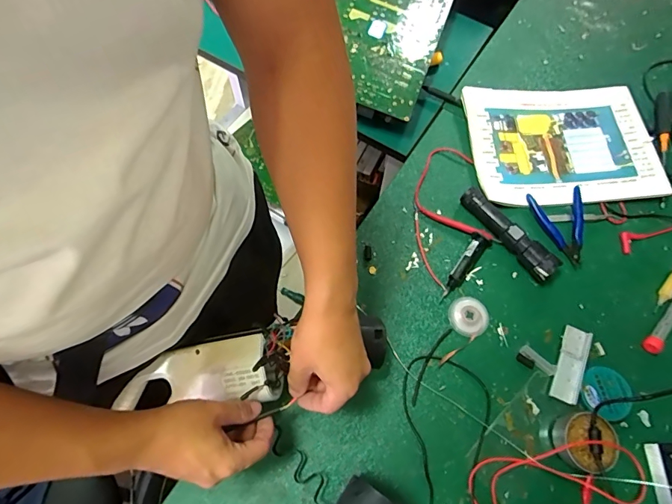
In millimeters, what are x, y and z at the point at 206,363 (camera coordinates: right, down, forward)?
(-142, 123, 468)

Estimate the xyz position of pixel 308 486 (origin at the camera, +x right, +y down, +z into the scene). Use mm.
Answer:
(-31, 267, 482)

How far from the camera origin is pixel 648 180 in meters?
0.641

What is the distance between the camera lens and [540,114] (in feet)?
2.288

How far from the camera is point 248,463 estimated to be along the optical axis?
0.405 metres

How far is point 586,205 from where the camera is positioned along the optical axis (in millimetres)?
641

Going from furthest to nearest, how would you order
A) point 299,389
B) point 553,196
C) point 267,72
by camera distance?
point 553,196, point 299,389, point 267,72

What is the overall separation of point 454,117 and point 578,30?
0.368 meters

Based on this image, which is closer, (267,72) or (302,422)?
(267,72)

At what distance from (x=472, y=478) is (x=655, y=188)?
51.1 centimetres

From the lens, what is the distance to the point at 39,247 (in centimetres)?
22.5

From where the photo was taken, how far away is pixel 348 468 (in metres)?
0.491

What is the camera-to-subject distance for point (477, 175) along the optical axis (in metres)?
0.649

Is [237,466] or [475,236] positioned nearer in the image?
[237,466]

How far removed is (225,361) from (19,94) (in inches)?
13.00

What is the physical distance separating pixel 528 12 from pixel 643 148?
374mm

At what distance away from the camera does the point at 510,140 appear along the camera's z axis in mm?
674

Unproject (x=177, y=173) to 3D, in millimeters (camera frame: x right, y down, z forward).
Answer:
(-107, -53, 288)

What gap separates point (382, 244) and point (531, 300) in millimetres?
223

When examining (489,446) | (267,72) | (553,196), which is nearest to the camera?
(267,72)

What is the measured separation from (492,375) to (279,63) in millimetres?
447

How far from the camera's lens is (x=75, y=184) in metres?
0.230

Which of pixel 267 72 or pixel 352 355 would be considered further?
pixel 352 355
